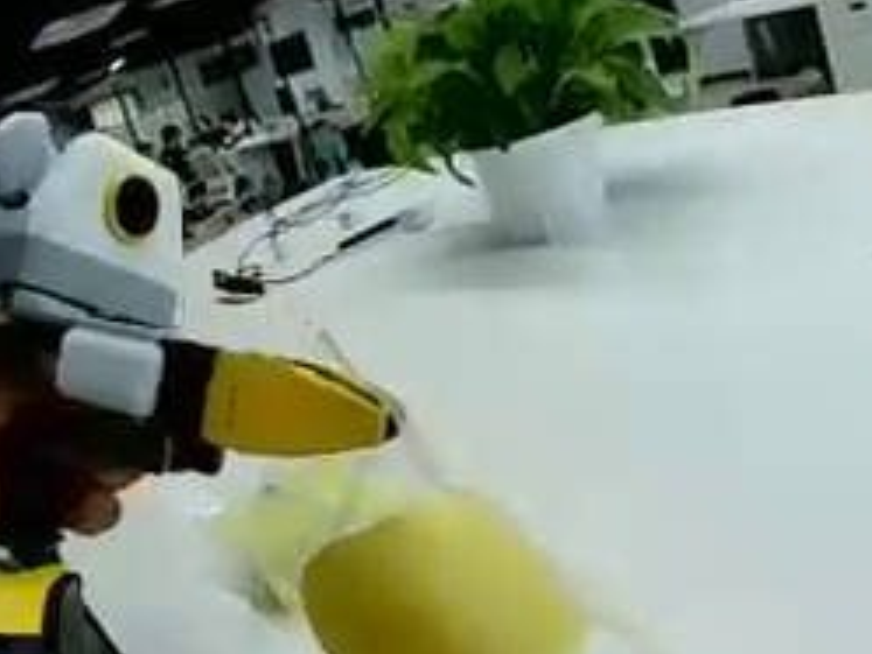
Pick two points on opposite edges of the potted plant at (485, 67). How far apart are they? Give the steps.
Physical span: about 25.7 cm
Endpoints: (403, 25), (602, 127)
Apparent span = sqrt((602 - 403)^2 + (127 - 25)^2) = 224 px
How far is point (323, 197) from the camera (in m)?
1.76
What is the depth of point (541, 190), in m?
0.84
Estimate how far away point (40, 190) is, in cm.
21.7
